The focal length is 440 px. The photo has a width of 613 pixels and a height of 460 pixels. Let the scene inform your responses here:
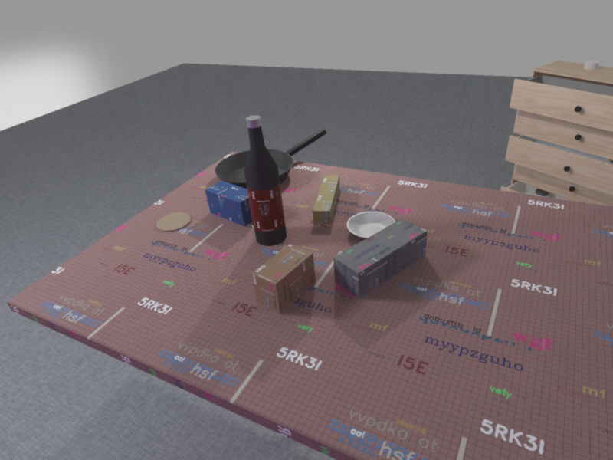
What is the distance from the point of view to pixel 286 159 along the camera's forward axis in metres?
1.384

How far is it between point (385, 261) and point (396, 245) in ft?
0.152

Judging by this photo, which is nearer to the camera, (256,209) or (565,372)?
(565,372)

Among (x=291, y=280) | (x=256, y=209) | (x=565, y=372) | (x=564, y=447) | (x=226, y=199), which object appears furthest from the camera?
(x=226, y=199)

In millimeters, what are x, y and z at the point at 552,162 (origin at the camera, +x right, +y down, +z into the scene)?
(1233, -339, 2195)

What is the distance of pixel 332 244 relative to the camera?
1031 mm

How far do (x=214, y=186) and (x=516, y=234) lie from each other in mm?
754

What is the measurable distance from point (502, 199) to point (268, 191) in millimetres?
613

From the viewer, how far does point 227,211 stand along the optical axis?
114.3cm

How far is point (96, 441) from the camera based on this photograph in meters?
1.548

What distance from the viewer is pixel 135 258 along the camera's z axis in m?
1.048

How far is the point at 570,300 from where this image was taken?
0.816m

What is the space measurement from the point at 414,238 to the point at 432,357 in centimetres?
26.3

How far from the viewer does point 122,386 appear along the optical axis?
5.706 feet

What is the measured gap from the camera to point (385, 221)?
1.072 meters

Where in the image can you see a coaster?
(173, 221)

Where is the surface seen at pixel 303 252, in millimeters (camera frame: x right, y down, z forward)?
(-7, 46, 885)

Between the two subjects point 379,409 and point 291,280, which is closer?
point 379,409

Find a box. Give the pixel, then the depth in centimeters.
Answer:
[379,257], 86.7 centimeters
